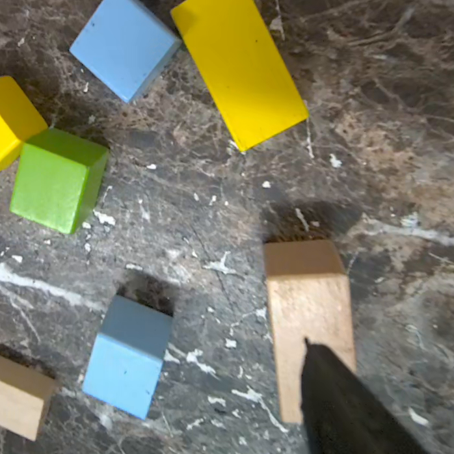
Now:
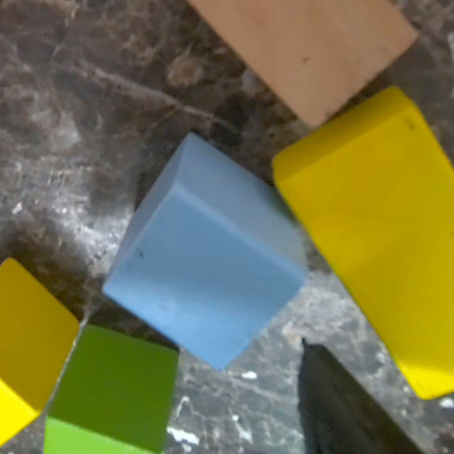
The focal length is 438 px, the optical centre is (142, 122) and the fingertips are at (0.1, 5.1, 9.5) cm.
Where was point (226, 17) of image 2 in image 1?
out of view
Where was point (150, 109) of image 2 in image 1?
out of view
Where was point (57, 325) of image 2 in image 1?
[33, 116]
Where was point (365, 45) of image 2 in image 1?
out of view
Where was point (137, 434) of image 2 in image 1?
[76, 158]
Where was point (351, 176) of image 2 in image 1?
[206, 6]
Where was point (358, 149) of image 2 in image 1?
out of view
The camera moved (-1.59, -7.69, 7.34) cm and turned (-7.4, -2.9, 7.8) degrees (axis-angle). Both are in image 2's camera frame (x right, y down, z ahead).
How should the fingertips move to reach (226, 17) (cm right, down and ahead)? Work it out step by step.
Match in image 1: out of view, so can't triangulate
Estimated depth ≈ 8.4 cm
Right of the camera = (x - centre x) × depth / focal length = (226 - 142) × 8.4 / 438 = 1.6 cm
Down from the camera = (y - centre y) × depth / focal length = (17 - 122) × 8.4 / 438 = -2.0 cm
From the fingertips = (right, down, depth) - fingertips = (1.6, -2.0, 8.4) - (0.1, 5.1, 9.5) = (1.5, -7.1, -1.1) cm
Between the fingers? no
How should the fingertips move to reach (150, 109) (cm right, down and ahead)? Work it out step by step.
Match in image 1: out of view, so can't triangulate
Estimated depth ≈ 10.9 cm
Right of the camera = (x - centre x) × depth / focal length = (150 - 142) × 10.9 / 438 = 0.2 cm
Down from the camera = (y - centre y) × depth / focal length = (109 - 122) × 10.9 / 438 = -0.3 cm
From the fingertips = (right, down, depth) - fingertips = (0.2, -0.3, 10.9) - (0.1, 5.1, 9.5) = (0.1, -5.4, 1.4) cm
Between the fingers? no
